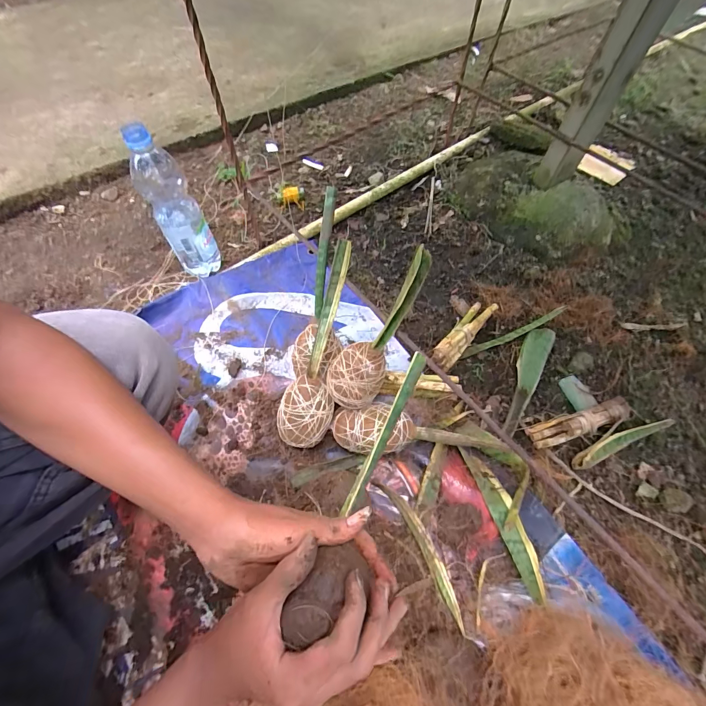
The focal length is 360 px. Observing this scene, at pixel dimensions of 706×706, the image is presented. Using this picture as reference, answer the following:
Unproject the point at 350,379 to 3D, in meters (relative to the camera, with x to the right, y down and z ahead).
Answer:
(-0.003, 0.032, 0.432)

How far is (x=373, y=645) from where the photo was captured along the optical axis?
0.24 metres

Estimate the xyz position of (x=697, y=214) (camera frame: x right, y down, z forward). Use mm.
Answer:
(709, -286, 743)

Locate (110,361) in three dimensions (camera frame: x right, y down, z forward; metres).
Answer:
(-0.216, 0.007, 0.321)

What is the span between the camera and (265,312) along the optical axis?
596 mm

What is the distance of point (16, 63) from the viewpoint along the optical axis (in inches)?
38.20

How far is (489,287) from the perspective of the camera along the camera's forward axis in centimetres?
62.3

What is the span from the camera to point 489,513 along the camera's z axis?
1.474 feet

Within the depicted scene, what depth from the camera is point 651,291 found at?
25.12 inches

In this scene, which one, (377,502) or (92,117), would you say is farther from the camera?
(92,117)

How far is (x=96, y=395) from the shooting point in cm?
27.5

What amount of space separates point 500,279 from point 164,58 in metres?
1.13

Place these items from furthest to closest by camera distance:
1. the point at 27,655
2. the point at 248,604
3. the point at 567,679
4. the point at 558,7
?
the point at 558,7
the point at 27,655
the point at 567,679
the point at 248,604

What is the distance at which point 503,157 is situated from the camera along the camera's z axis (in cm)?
78.0

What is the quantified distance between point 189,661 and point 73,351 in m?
0.24

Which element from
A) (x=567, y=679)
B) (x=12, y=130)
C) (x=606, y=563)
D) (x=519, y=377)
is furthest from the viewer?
(x=12, y=130)

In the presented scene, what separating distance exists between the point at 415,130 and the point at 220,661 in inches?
39.35

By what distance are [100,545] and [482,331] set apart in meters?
0.60

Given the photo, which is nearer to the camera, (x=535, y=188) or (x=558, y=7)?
(x=535, y=188)

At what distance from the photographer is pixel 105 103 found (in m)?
0.85

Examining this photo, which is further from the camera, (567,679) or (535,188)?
(535,188)

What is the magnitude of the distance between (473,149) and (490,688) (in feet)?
2.98

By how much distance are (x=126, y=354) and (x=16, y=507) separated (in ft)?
0.50
